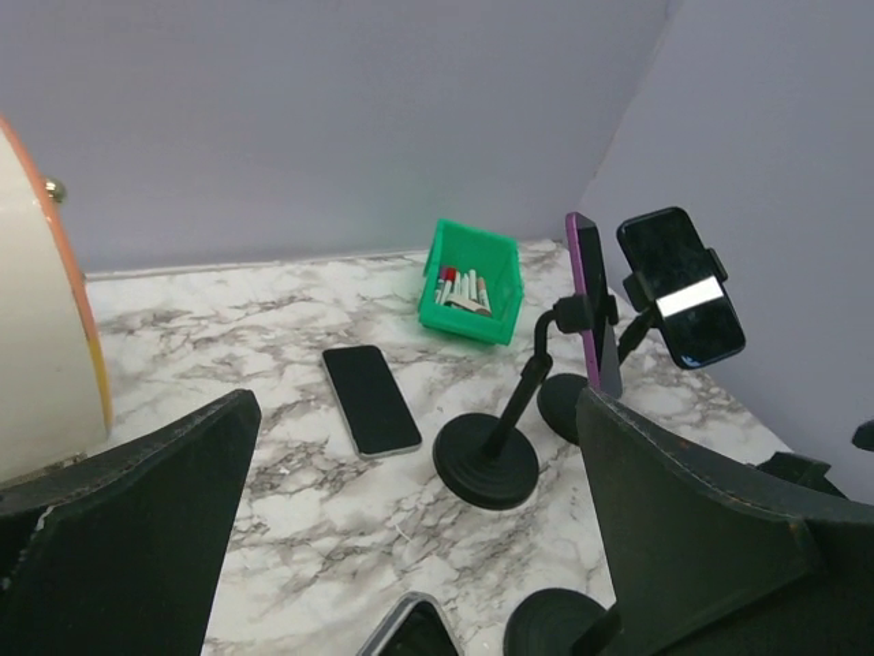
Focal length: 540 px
[INFO] gripper advance to level with the cream cylinder at 56,403 (m): 0.090
[INFO] the cream cylinder at 56,403 offset from gripper (L/R) (m; use signs: + is right): -0.222
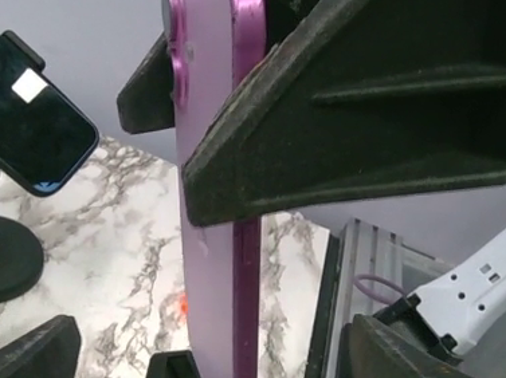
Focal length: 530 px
[INFO] gripper advance to level with the purple phone at 214,16 (m): 0.036
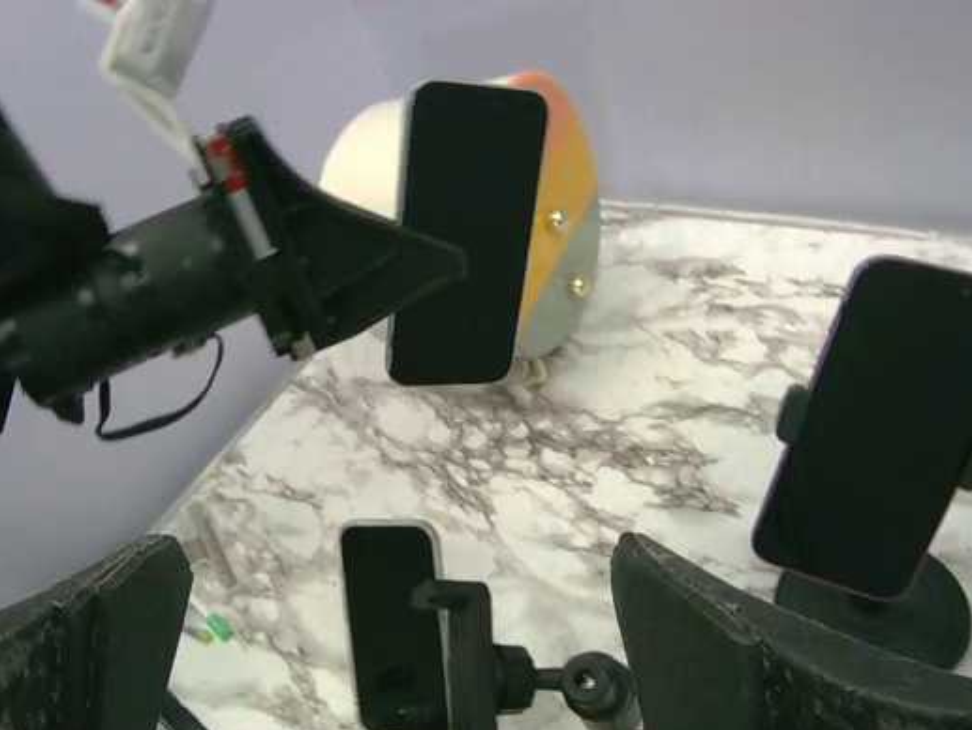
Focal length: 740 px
[INFO] gripper advance to level with the dark phone at 920,352 (m): 0.151
